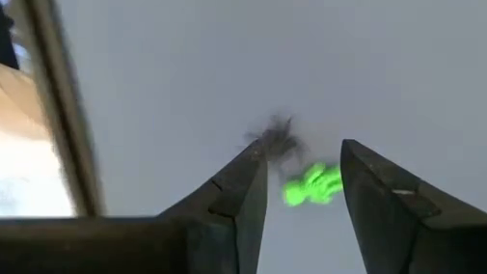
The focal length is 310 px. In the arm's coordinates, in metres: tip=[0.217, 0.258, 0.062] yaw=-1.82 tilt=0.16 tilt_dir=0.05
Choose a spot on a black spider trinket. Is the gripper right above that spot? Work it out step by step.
Black spider trinket: at (277, 134)
Spot straight below the gripper: (301, 112)
Offset right in the image: about -0.012 m
Offset up in the image: about -0.012 m
Image right, in the arm's axes = (cos(yaw), sin(yaw)) = (cos(-1.82), sin(-1.82)) = (-0.247, -0.969)
Image up, in the arm's axes = (-sin(yaw), cos(yaw)) = (0.969, -0.247)
Move = offset right * image right + offset up * image up = -0.012 * (-0.247, -0.969) + (-0.012) * (0.969, -0.247) = (-0.009, 0.015) m
Target = tip + move = (0.217, 0.258) + (-0.009, 0.015) = (0.208, 0.273) m
Distance to move = sqrt((-0.009)^2 + 0.015^2) = 0.017 m
Lined up (within 0.02 m)? 0.017 < 0.02, so yes
